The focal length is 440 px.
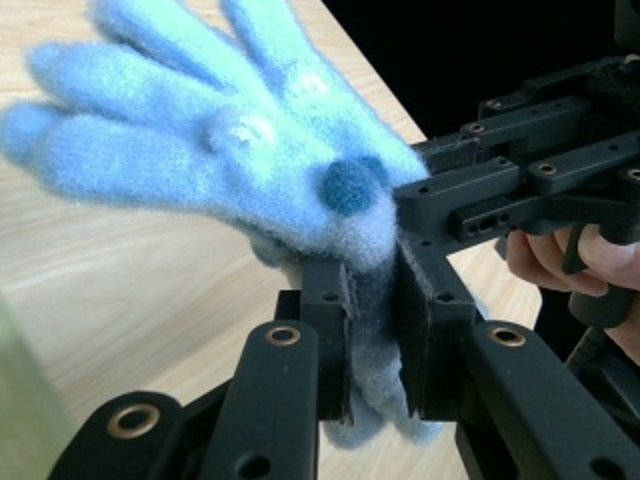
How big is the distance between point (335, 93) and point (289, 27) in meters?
0.018

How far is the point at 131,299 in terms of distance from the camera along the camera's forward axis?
0.725 feet

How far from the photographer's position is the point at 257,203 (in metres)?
0.085

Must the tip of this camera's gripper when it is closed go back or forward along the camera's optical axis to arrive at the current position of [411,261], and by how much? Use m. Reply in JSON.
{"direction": "back", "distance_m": 0.026}

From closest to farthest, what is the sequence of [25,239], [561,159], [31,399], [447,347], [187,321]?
[447,347] → [561,159] → [31,399] → [25,239] → [187,321]

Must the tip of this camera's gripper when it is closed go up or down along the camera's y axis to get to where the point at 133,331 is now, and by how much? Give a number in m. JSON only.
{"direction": "down", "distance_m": 0.037}

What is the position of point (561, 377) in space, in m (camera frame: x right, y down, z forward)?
(0.032, 0.018, 0.056)

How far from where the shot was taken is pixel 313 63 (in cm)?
9.9

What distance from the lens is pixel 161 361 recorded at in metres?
0.214

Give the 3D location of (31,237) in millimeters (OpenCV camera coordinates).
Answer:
(-136, -1, 207)

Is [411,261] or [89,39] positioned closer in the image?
[411,261]

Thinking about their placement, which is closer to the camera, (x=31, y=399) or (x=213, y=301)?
(x=31, y=399)

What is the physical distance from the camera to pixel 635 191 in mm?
111

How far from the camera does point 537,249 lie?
18.8 centimetres

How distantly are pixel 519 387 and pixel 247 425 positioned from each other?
0.034 m

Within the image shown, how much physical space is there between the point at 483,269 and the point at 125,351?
1.273 feet

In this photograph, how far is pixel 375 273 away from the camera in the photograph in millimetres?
95

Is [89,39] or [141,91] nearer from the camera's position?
[141,91]

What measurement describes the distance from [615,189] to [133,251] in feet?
0.712

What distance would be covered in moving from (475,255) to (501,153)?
1.157 feet

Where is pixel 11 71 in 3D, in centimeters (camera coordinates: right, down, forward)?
(-17.2, -9.4, 24.5)

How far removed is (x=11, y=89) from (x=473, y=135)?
24.4 cm

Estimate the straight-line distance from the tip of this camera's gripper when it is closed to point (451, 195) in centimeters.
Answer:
3.0

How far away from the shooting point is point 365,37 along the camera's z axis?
63.4 cm

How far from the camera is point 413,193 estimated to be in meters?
0.103

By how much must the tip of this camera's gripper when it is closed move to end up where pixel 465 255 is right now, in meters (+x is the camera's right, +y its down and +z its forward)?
(0.146, 0.009, 0.357)

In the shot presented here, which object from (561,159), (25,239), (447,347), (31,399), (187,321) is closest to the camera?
(447,347)
